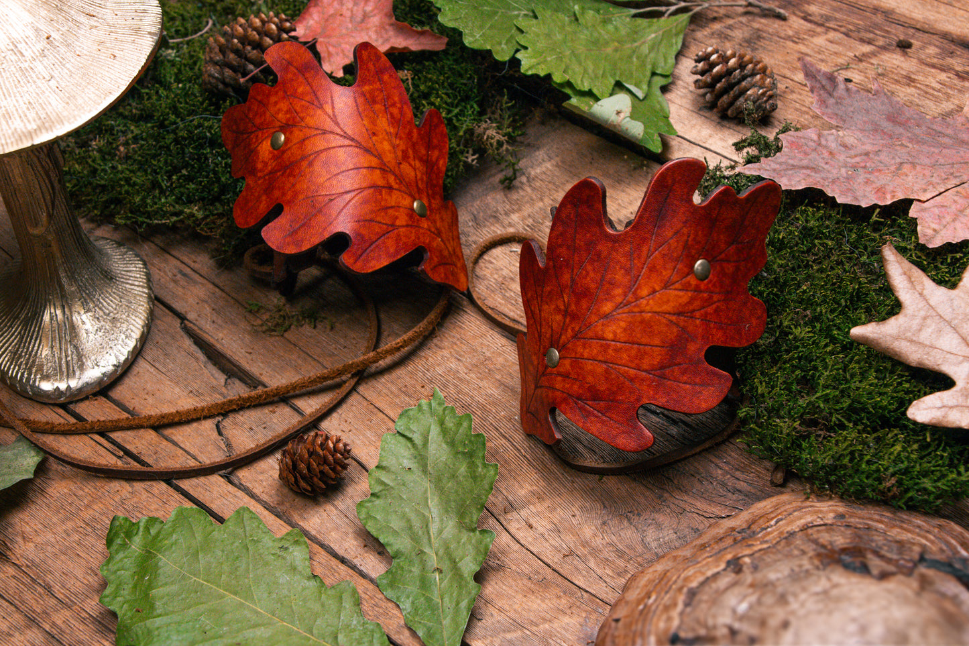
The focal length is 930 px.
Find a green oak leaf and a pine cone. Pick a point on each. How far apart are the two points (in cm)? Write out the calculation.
Green oak leaf: pixel (224, 585), depth ≈ 28.5 cm
Pine cone: pixel (242, 54), depth ≈ 37.2 cm
Difference in the image plane ≈ 18.9 cm
Depth difference = 37.2 − 28.5 = 8.7 cm
Total distance = √(difference in the image plane² + depth difference²) = √(18.9² + 8.7²) = 20.8 cm
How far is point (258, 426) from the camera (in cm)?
33.9
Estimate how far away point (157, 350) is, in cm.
35.7
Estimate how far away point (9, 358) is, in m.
0.343
